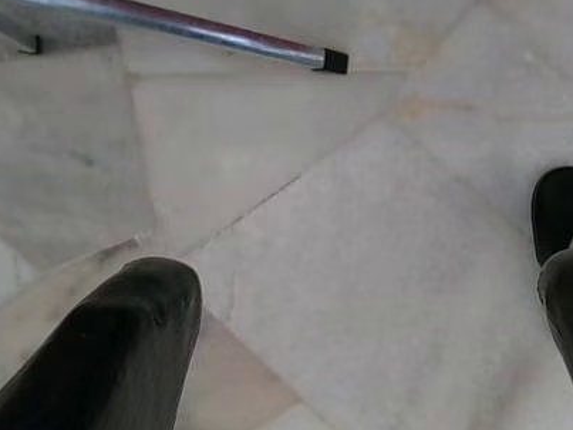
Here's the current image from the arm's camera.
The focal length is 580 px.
### Between the marble floor near [350, 123] and the metal bar near [137, 14], which is at greater depth?
The marble floor.

### The metal bar near [137, 14] from the marble floor near [350, 123], distance? Roughly is fine.
About 25 centimeters.

### Which object lies further away from the lens, pixel [27, 153] or pixel [309, 268]?
Pixel [27, 153].

### Looking at this photo, what's the depth of pixel [168, 108]? Roughly is fine.
About 71 centimeters.

